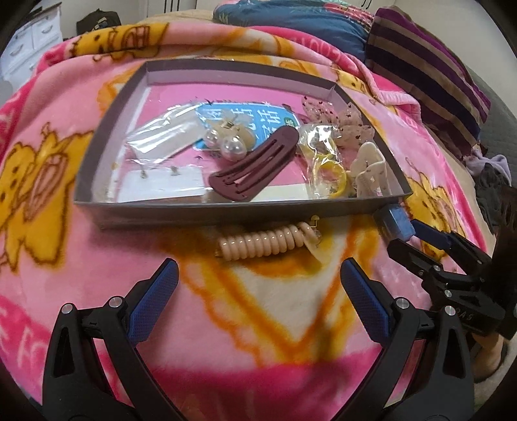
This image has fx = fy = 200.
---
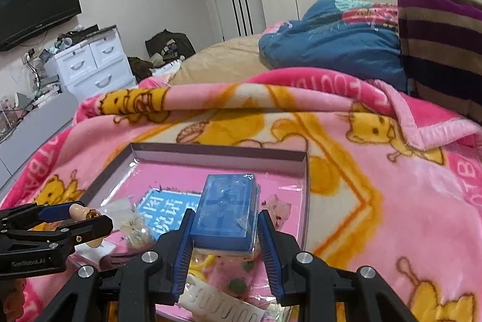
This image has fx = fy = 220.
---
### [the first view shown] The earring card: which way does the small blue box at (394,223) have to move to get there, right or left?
Left

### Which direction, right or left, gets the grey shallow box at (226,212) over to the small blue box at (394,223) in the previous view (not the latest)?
Right

